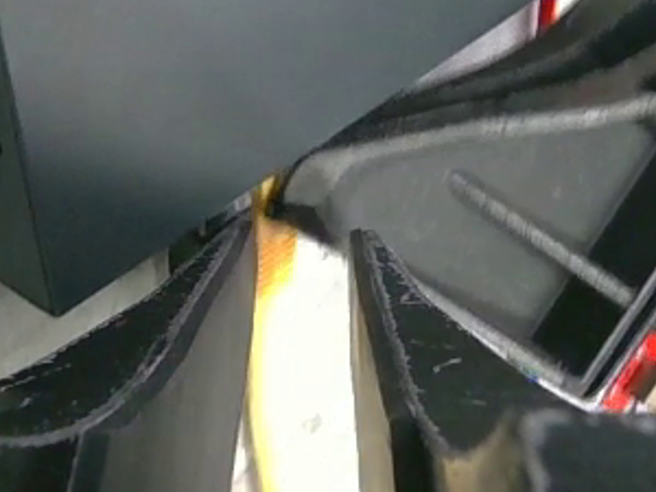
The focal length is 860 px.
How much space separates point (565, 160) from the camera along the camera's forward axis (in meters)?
0.175

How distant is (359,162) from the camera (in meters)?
0.156

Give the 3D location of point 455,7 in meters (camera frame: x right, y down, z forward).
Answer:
(0.025, -0.047, 0.164)

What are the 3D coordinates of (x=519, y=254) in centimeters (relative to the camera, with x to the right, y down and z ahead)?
(4.0, 0.2, 18.0)

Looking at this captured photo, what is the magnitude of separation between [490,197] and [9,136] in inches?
4.03

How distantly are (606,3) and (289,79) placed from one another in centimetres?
10.7

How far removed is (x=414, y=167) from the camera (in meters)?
0.162

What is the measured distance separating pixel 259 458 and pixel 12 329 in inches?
3.63

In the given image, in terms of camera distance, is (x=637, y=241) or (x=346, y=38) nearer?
(x=346, y=38)

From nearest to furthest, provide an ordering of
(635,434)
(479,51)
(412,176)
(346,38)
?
(635,434), (346,38), (412,176), (479,51)

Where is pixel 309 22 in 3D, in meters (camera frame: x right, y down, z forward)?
(-0.003, -0.034, 0.128)

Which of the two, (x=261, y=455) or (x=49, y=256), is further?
(x=261, y=455)

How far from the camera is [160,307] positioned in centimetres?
10.9

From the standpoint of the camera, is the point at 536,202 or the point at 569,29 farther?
the point at 569,29

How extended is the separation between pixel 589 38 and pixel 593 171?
3.5 cm

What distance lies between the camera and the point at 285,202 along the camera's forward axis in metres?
0.156

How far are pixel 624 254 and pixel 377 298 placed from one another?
9.0 centimetres

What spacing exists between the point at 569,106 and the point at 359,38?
0.052 meters

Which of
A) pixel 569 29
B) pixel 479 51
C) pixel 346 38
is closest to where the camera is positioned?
pixel 346 38

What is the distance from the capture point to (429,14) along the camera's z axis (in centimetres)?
15.7

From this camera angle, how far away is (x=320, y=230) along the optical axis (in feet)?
0.522

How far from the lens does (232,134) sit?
0.124 m

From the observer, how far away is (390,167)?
15.9 cm
